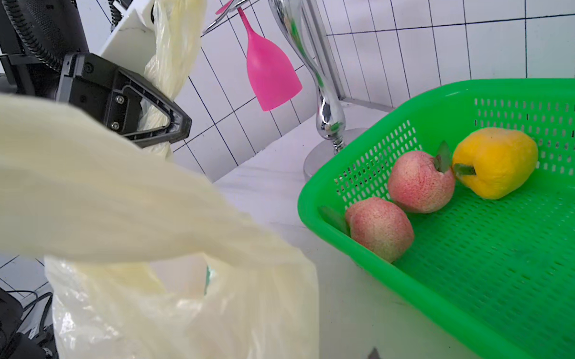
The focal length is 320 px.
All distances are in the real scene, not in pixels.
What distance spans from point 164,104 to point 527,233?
1.191ft

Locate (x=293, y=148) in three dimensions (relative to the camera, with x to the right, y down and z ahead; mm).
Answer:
(10, -62, 723)

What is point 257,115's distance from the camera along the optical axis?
2.640 feet

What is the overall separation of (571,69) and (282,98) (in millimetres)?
365

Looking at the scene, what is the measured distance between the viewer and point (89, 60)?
24.8 centimetres

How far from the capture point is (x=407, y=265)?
1.164 ft

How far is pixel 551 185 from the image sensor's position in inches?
14.20

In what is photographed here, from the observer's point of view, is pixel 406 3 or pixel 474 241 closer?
pixel 474 241

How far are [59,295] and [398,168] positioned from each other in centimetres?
34.4

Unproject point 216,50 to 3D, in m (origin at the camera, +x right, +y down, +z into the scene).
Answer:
(-0.163, -0.268, 0.723)

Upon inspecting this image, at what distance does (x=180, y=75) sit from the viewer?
0.27m

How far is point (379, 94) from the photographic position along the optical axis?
2.254 feet

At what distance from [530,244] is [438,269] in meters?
0.09

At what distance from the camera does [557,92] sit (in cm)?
32.5

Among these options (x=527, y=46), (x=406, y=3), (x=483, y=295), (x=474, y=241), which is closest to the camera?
(x=483, y=295)

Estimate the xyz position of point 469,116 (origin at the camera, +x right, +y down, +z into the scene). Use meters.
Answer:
(0.220, -0.070, 0.411)

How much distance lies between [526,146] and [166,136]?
35.2 cm

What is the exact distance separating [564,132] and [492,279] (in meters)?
0.15

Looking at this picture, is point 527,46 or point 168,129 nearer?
point 168,129

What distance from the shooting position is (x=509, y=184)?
0.35 meters

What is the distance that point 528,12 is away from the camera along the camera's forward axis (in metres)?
0.38

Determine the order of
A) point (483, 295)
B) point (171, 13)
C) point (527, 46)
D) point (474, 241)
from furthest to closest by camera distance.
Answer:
point (527, 46) → point (474, 241) → point (483, 295) → point (171, 13)
